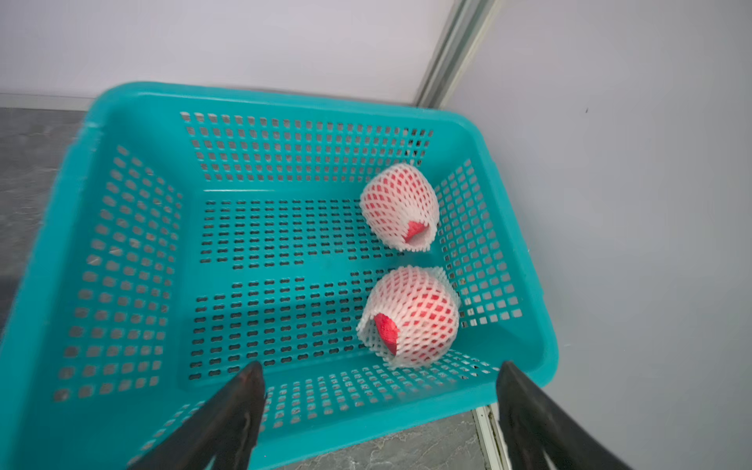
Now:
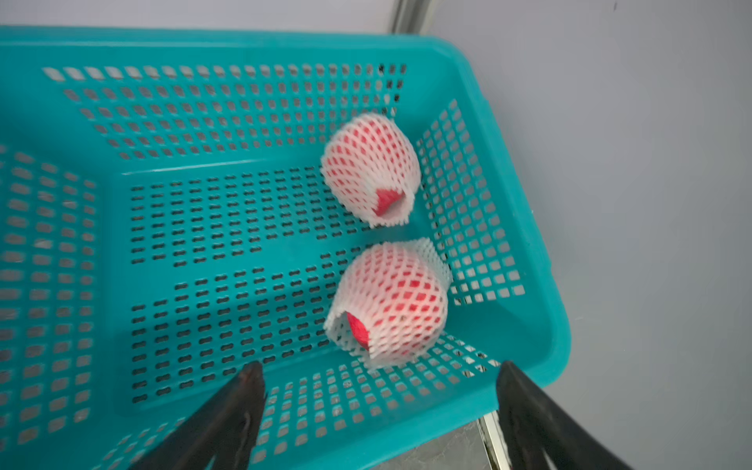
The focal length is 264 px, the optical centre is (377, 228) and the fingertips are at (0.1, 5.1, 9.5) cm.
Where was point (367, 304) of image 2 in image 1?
[397, 308]
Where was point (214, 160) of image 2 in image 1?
[272, 187]
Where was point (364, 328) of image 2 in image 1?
[394, 328]
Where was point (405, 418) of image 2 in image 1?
[411, 402]
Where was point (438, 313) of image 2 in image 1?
[451, 325]
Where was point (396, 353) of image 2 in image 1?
[416, 354]
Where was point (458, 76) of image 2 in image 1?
[473, 142]
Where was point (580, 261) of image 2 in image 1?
[567, 294]
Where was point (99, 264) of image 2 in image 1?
[178, 259]
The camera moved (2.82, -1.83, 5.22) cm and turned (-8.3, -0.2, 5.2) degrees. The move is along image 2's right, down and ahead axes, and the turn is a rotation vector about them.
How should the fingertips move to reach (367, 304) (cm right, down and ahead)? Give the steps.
In image 1: (397, 308)
Lens distortion: small
Without the rotation = (397, 308) rotated by (8.3, 0.2, -5.2) degrees = (403, 266)
Disparity in y = 266 - 304 = -38 px
Pixels from centre = 266 - 228 = 38 px
Depth = (focal length × move down - pixels from centre × move ahead) / disparity = (264 × (-1.83) - 38 × 5.22) / (-38) = (-483.12 - 198.36) / (-38) = -681.48 / (-38) = 17.9 cm
Right of the camera ≈ -0.7 cm
Down from the camera ≈ 4.8 cm
From the fingertips = (right, down, depth) - fingertips = (-0.7, 4.8, 17.9) - (0.1, 5.1, 9.5) = (-0.8, -0.3, 8.4) cm
Would closing now pinch that exact spot? no
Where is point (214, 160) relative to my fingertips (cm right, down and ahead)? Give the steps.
In image 1: (272, 187)
Lens distortion: small
Without the rotation = (272, 187) rotated by (8.3, 0.2, -5.2) degrees = (265, 157)
Disparity in x = 265 - 214 = 51 px
Pixels from centre = 265 - 377 = -112 px
Depth = (focal length × move right - pixels from centre × move ahead) / disparity = (264 × 2.82 - (-112) × 5.22) / 51 = (744.48 - (-584.64)) / 51 = 1329.12 / 51 = 26.1 cm
Right of the camera ≈ -16.2 cm
Down from the camera ≈ -6.3 cm
From the fingertips = (right, down, depth) - fingertips = (-16.2, -6.3, 26.1) - (0.1, 5.1, 9.5) = (-16.3, -11.4, 16.6) cm
Would closing now pinch that exact spot? no
